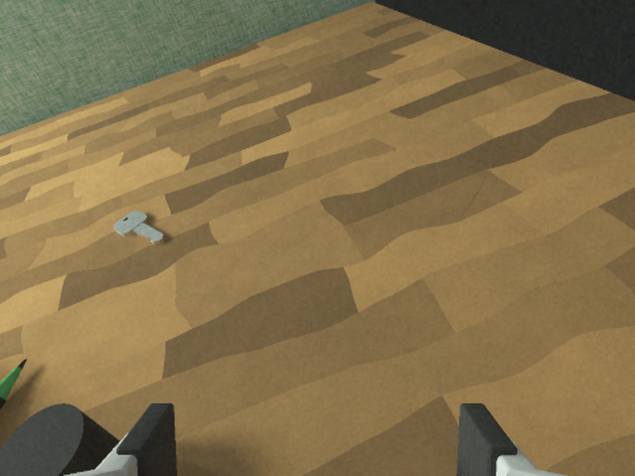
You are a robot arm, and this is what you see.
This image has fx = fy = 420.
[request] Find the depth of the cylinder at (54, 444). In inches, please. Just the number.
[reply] 5.8
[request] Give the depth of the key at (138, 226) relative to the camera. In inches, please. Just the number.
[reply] 11.7
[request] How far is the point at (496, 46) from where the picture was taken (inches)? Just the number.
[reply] 88.4
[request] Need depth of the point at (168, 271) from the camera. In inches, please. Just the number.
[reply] 10.1
